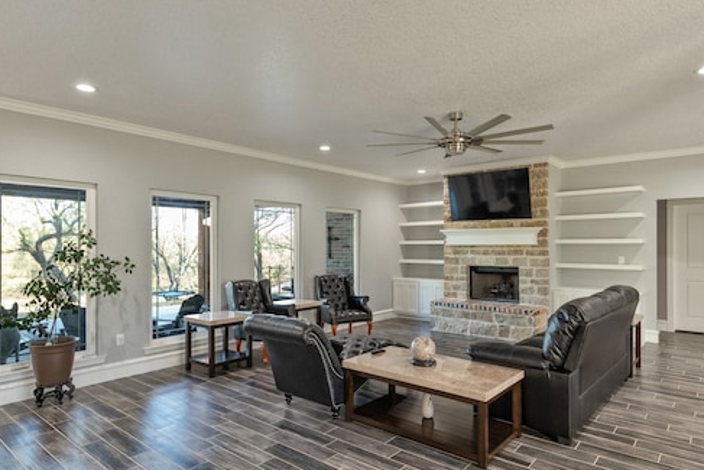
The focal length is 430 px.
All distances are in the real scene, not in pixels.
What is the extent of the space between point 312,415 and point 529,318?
403cm

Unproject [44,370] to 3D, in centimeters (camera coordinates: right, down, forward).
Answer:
(-280, 124, 402)

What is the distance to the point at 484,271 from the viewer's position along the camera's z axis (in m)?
7.42

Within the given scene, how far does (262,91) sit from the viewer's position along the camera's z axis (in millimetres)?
3860

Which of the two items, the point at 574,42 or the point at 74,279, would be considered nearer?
the point at 574,42

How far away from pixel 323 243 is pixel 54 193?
386 centimetres

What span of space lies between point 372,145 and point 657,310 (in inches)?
212

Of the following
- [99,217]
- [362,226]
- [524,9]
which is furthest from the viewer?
[362,226]

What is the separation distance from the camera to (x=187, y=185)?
5.52 meters

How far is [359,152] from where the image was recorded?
6.34 meters

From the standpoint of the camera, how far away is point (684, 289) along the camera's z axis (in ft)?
23.0

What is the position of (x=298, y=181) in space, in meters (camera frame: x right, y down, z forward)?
(-0.84, -0.85, 6.92)

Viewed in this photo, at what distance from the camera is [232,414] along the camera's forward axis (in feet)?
12.4

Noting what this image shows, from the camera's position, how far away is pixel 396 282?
888 centimetres

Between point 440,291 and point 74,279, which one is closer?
point 74,279

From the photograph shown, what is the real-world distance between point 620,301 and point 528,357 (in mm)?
1202

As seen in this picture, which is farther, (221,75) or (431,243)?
(431,243)

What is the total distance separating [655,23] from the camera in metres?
2.62

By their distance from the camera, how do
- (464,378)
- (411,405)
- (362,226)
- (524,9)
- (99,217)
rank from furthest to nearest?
(362,226), (99,217), (411,405), (464,378), (524,9)

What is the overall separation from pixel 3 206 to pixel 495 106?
15.9 ft

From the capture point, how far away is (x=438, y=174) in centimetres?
838

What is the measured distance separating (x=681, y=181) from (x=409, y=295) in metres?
4.86

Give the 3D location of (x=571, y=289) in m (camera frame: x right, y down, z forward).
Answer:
(3.48, 0.87, 6.73)
